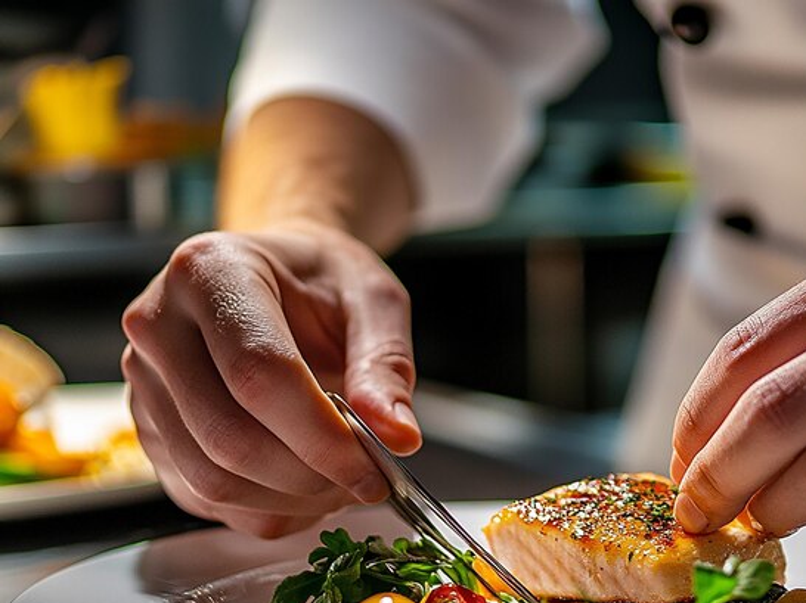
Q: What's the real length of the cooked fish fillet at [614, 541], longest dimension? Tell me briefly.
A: Probably 10.3 cm.
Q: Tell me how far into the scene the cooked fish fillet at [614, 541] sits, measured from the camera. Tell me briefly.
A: Roughly 75.5 cm.
